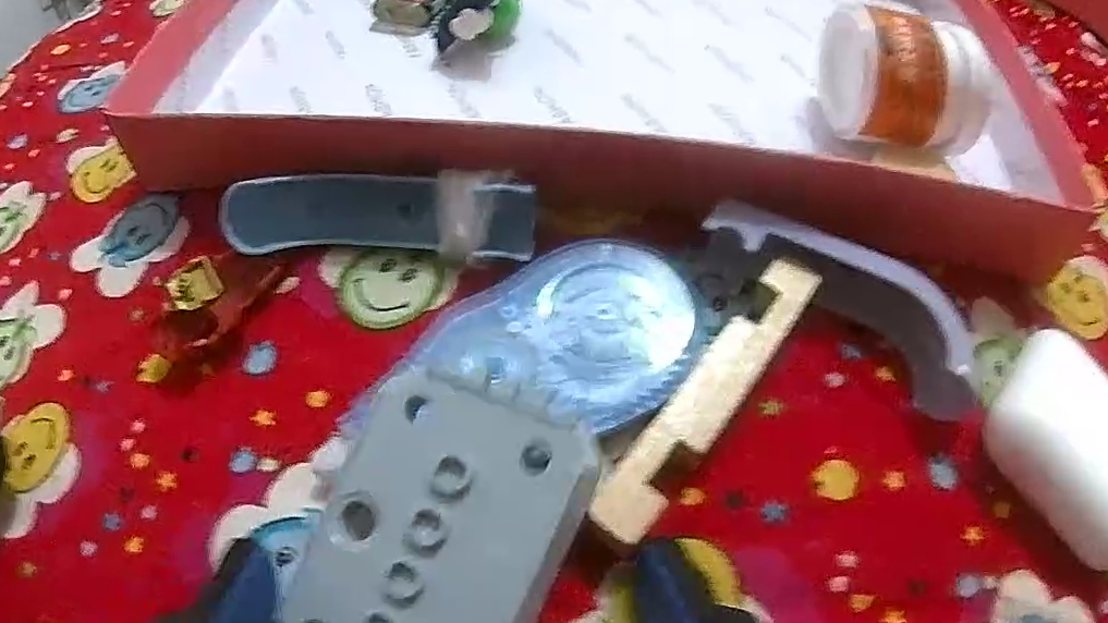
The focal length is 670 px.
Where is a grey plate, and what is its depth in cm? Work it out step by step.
Position in the image: (439, 563)
Edges: (325, 493), (546, 597)
Span in the image = √((546 − 325)² + (597 − 493)²) = 244 px
Real span ≈ 4.4 cm
Distance from the camera = focal length × real span ÷ span in the image = 670 × 4.4 ÷ 244 = 12.1 cm
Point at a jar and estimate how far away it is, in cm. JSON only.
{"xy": [899, 74], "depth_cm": 13.4}
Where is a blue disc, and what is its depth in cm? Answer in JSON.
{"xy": [605, 322], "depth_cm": 13.5}
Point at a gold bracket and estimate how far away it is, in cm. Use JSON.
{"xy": [714, 394], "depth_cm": 12.4}
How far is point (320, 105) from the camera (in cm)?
19.8
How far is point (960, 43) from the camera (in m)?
0.130
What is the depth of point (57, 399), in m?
0.159
